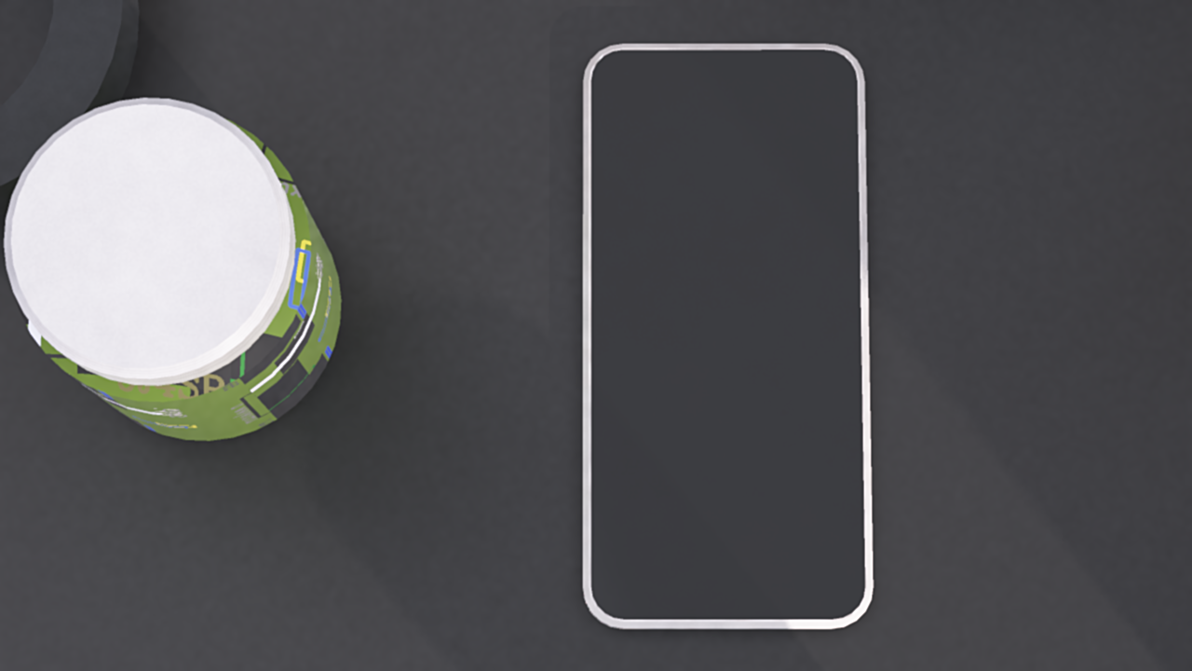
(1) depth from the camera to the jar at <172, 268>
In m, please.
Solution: 0.597 m
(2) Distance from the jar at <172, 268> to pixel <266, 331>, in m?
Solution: 0.028 m
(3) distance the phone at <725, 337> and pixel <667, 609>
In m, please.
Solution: 0.071 m
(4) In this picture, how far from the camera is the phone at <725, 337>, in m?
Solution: 0.687 m
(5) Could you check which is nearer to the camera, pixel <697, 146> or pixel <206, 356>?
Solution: pixel <206, 356>
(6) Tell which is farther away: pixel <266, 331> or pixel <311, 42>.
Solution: pixel <311, 42>
